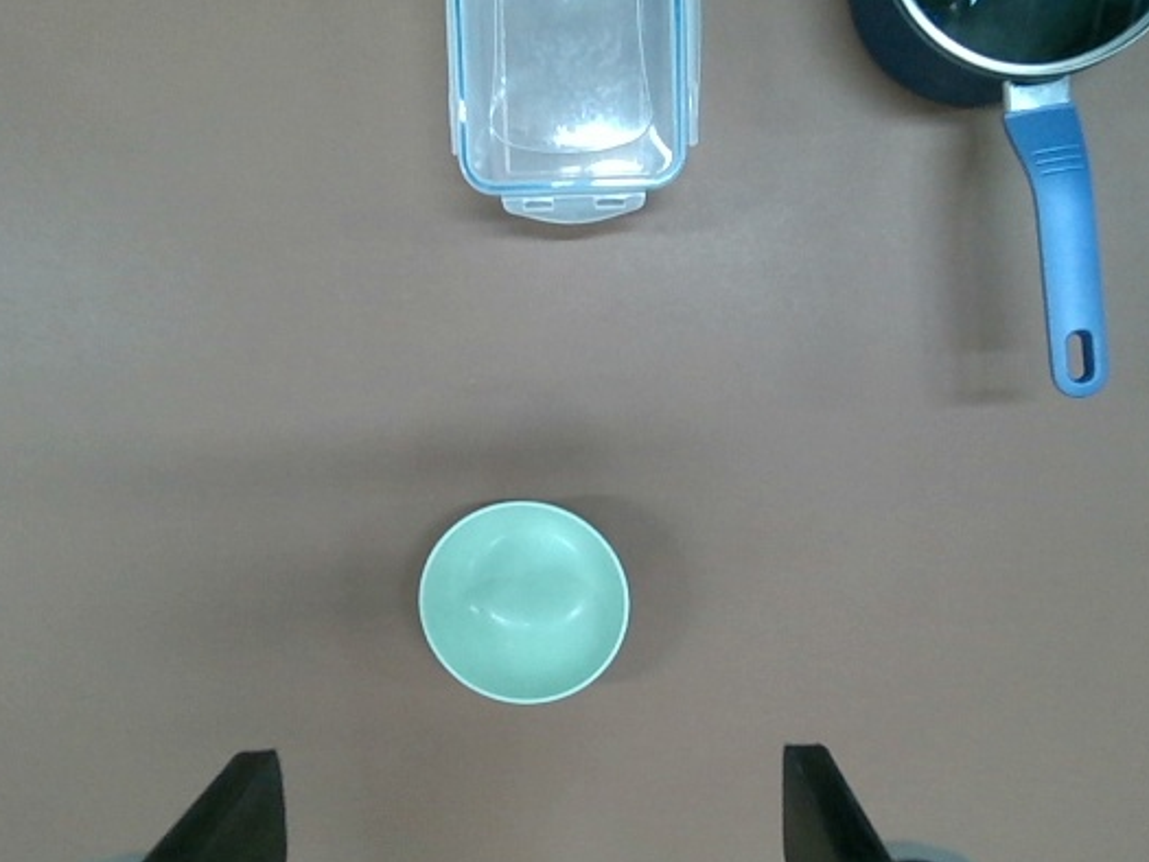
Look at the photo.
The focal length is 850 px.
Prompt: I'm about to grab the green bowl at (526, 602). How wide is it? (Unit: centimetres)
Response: 13.8 cm

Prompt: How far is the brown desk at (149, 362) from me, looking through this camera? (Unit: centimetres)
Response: 57.6 cm

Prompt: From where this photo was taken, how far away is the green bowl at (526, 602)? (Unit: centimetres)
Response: 58.8 cm

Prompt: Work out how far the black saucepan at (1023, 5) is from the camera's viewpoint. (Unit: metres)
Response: 0.451 m

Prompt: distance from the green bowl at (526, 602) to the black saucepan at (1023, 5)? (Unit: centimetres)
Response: 46.3 cm

